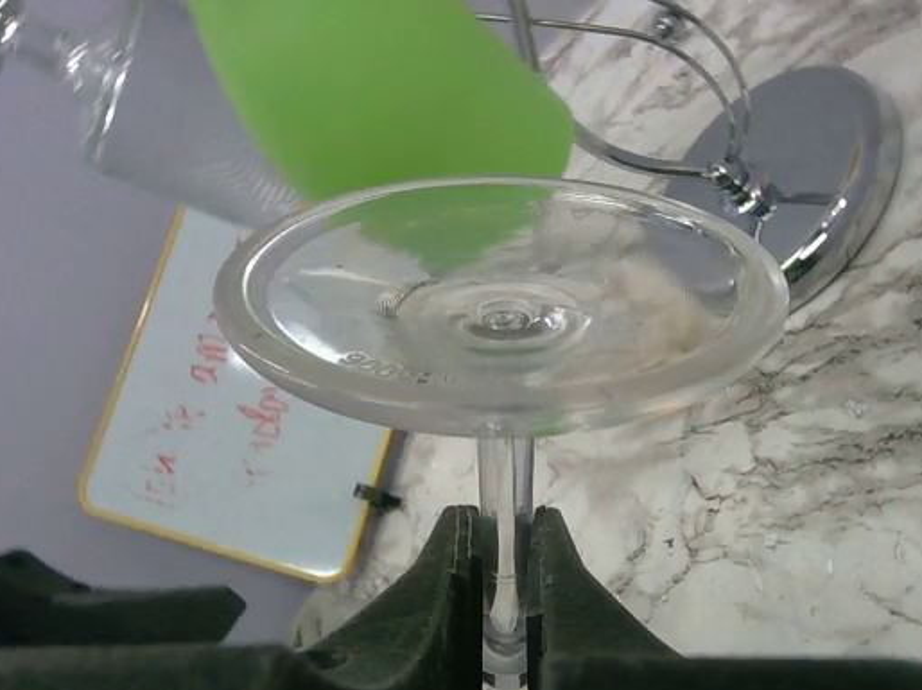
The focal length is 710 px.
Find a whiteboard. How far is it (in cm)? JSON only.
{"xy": [212, 461], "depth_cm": 66.6}
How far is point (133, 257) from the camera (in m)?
0.743
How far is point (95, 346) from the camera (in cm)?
71.5
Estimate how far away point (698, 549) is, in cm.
34.8
